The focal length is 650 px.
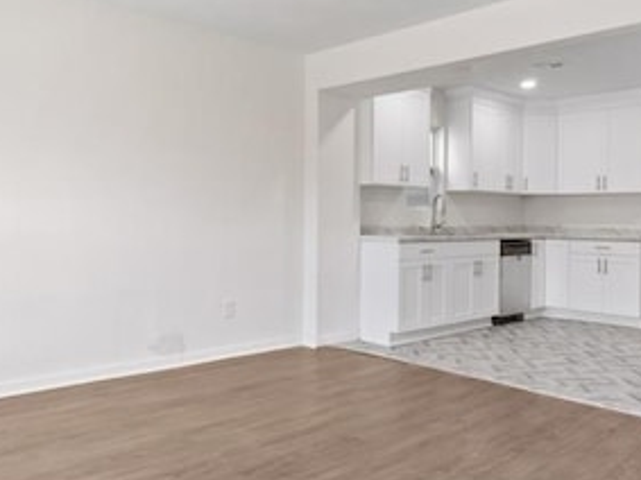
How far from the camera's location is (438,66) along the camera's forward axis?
454 centimetres

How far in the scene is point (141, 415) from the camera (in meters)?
3.75

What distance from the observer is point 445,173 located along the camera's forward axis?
683cm

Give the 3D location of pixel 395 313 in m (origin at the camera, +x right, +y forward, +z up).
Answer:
(0.66, 5.53, -0.62)

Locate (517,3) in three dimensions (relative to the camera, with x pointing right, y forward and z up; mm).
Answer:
(1245, 3916, 1491)

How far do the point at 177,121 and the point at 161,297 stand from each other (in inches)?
50.8

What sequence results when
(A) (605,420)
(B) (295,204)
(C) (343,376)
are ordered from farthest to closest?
1. (B) (295,204)
2. (C) (343,376)
3. (A) (605,420)

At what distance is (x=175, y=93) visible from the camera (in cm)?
484

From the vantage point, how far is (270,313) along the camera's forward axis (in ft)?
18.0

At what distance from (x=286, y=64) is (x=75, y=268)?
239 cm

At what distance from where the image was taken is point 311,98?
18.4ft

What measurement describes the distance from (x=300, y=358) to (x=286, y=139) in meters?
1.83

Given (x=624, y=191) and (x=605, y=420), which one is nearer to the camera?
(x=605, y=420)

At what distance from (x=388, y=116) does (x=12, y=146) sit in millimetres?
3313

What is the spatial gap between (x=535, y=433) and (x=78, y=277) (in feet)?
9.88

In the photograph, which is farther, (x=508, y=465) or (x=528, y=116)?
(x=528, y=116)

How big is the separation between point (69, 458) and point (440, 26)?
11.3 feet

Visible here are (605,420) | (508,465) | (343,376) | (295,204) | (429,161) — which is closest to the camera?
(508,465)

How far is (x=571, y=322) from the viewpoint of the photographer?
22.0 feet

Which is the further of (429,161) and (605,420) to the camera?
(429,161)

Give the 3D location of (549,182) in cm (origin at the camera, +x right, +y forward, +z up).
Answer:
(266, 727, 68)

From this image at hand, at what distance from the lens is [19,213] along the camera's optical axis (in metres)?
4.20

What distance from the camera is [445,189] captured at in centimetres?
681
